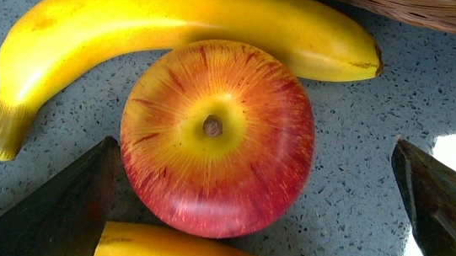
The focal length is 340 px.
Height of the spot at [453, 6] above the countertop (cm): 6.6
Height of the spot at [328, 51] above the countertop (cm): 3.0
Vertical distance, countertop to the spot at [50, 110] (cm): 0.0
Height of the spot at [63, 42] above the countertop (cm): 3.3
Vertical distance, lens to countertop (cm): 17.6
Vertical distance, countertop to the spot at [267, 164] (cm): 6.7
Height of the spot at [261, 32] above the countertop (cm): 3.2
